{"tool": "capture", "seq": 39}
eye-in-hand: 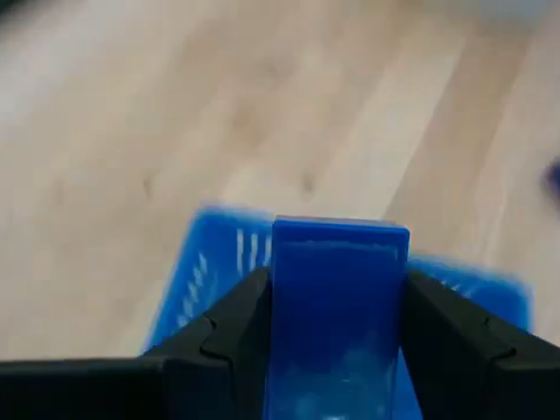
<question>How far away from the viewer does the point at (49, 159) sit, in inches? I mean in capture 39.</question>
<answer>10.0</answer>
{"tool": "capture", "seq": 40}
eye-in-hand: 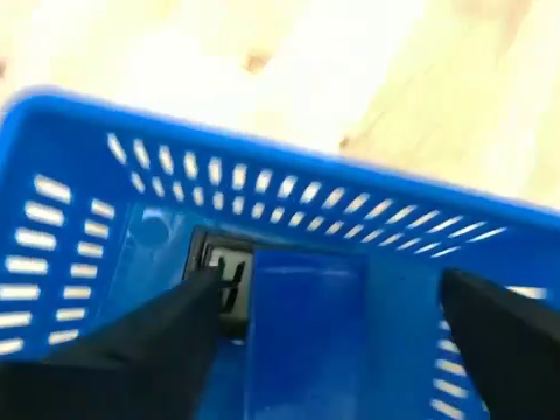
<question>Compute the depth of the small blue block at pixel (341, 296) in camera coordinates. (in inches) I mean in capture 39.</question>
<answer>3.7</answer>
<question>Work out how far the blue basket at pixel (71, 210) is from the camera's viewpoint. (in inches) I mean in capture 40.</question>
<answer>4.7</answer>
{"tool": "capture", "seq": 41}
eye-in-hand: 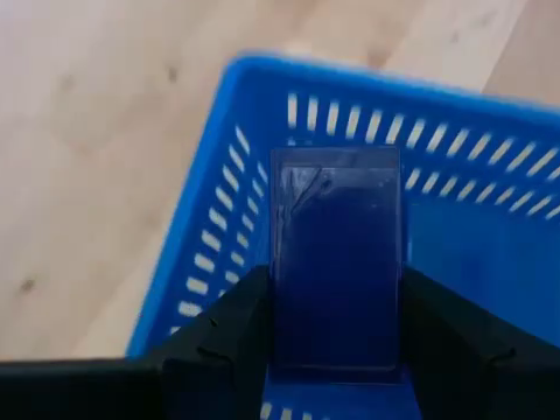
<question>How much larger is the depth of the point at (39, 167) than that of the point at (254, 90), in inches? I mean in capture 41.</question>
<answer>2.3</answer>
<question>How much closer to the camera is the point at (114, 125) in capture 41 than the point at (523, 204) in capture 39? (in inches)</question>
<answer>2.9</answer>
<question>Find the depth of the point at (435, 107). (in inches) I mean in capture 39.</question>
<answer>11.7</answer>
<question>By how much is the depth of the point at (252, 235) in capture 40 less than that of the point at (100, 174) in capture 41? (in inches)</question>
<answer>1.1</answer>
